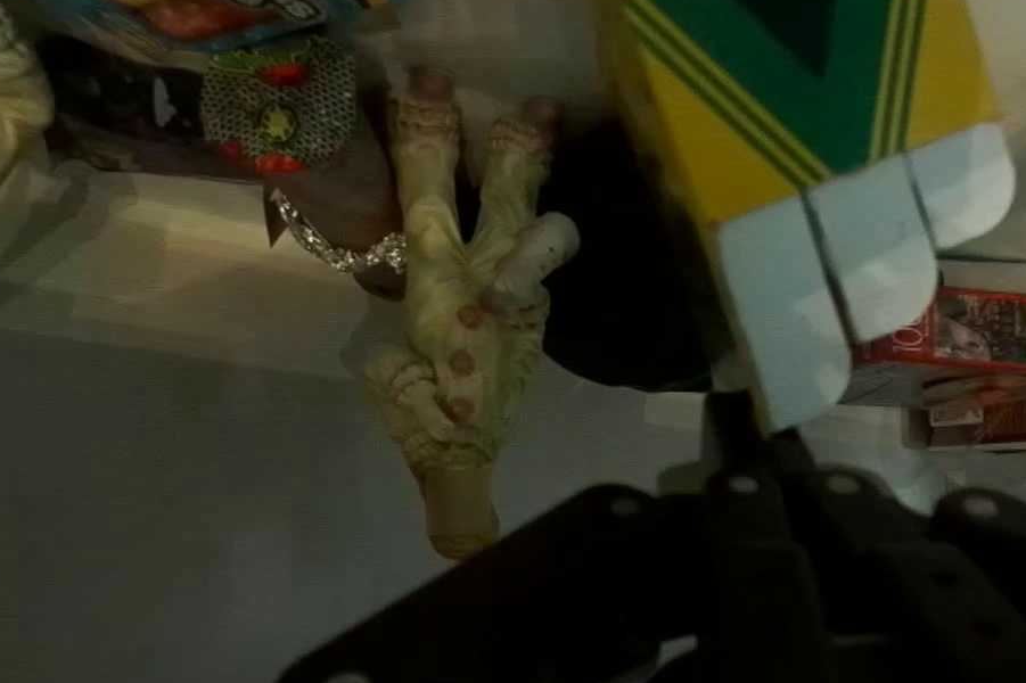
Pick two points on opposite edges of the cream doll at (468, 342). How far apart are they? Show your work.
True span ~ 16.1 cm
Endpoints: (449, 556), (485, 169)
Span in pixels = sqrt((485 - 449)**2 + (556 - 169)**2) = 389 px
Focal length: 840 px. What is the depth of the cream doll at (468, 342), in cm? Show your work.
Depth = focal length * true span / span in pixels = 840 * 16.1 / 389 = 34.8 cm
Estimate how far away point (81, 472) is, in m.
0.428
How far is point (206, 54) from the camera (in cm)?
25.7
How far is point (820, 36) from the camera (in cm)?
13.0
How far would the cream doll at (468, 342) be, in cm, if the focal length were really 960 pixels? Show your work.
Depth = focal length * true span / span in pixels = 960 * 16.1 / 389 = 39.7 cm
